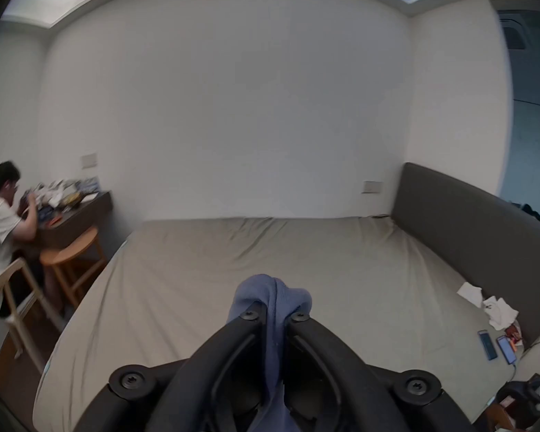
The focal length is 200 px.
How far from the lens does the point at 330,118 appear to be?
1.147 meters

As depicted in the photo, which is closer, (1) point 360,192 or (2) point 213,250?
(2) point 213,250

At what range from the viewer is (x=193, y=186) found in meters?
1.238

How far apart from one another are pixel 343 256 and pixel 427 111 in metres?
1.238

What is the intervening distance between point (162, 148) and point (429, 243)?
1886mm

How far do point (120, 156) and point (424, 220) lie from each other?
216.3 centimetres

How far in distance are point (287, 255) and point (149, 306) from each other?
0.698 metres

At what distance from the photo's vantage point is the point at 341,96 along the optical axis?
3.566ft

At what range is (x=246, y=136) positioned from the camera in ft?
3.774

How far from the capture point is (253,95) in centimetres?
104.6

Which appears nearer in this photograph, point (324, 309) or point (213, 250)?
point (324, 309)

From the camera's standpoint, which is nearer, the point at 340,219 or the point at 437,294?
the point at 437,294

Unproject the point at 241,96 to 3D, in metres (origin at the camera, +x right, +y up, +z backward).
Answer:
(-0.178, 0.723, -1.041)

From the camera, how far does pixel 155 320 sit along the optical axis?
1.896ft

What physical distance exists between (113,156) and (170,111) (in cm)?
54.1

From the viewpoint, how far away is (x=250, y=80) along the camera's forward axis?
1.005m

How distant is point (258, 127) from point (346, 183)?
73.7cm

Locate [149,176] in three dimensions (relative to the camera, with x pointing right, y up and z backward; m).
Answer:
(-0.828, 0.269, -1.166)

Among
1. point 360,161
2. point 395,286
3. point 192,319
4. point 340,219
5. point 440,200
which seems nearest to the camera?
point 192,319

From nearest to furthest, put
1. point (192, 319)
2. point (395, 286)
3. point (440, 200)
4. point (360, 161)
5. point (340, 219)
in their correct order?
point (192, 319) < point (395, 286) < point (440, 200) < point (360, 161) < point (340, 219)

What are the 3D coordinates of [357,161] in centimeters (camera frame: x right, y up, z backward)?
(63.1, 39.3, -129.0)

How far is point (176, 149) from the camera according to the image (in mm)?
1126

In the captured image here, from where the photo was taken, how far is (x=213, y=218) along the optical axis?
1347mm
